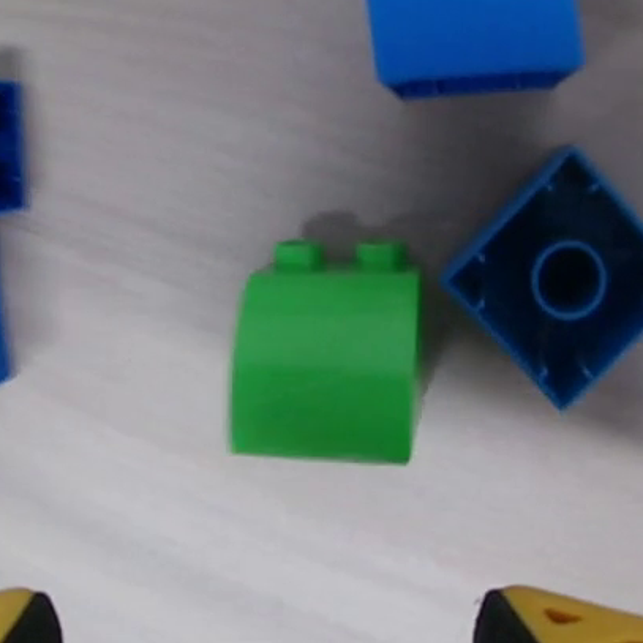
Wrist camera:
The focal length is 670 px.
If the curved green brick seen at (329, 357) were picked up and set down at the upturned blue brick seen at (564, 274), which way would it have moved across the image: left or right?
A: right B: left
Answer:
A
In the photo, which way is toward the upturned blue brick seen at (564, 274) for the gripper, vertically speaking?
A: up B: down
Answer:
A
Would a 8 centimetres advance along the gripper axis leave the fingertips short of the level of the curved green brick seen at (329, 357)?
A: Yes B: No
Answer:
B
